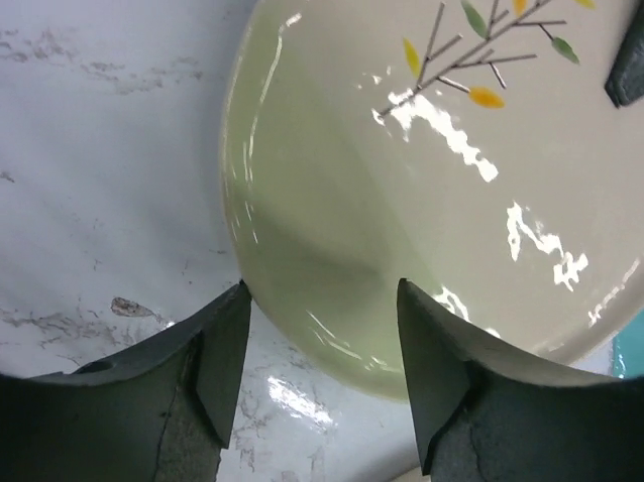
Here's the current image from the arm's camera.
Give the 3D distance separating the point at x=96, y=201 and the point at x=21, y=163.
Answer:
Around 27 mm
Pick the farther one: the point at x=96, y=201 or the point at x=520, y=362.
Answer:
The point at x=96, y=201
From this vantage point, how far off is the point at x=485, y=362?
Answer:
Around 75 mm
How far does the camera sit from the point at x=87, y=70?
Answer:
Around 140 mm
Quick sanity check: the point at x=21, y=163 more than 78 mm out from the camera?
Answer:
Yes
